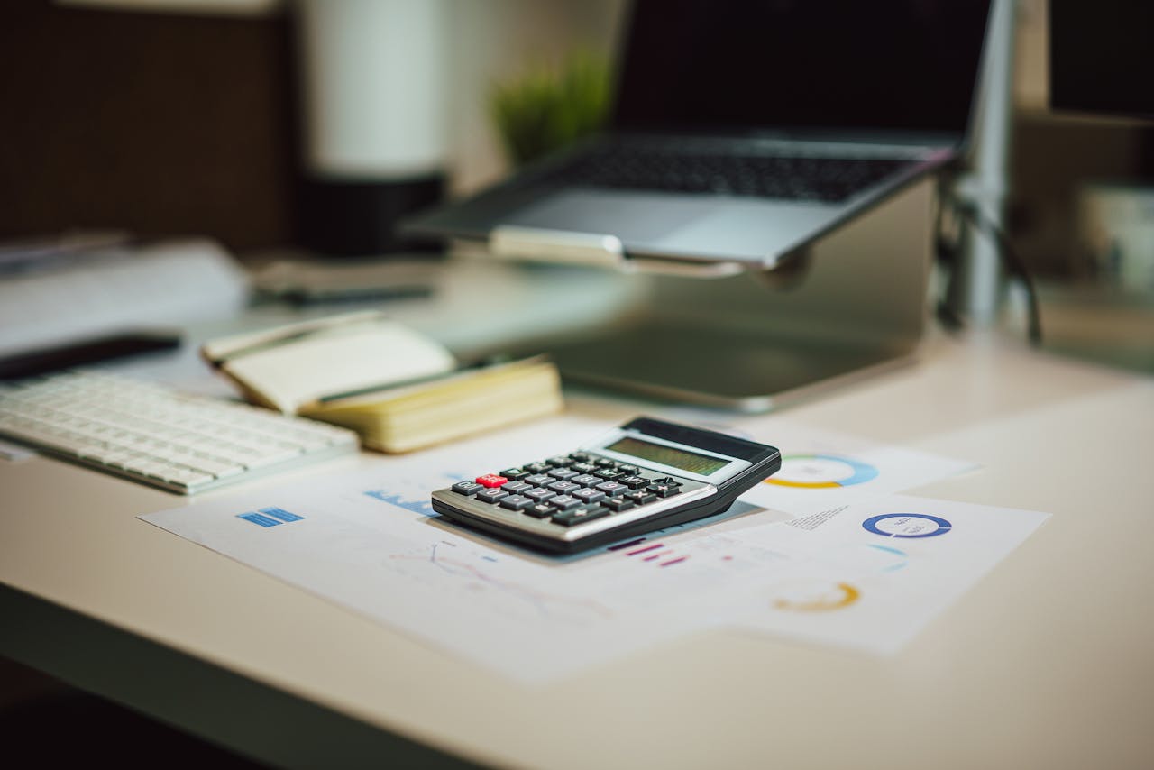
- Check the length of the calculator at (612, 486).
A) 24.0 cm
B) 38.2 cm
C) 15.1 cm
D) 9.5 cm
- C)
- How far is the laptop keyboard at (732, 172) away from the black cable at (1009, 262)?
A) 4.5 cm
B) 9.4 cm
C) 19.3 cm
- C)
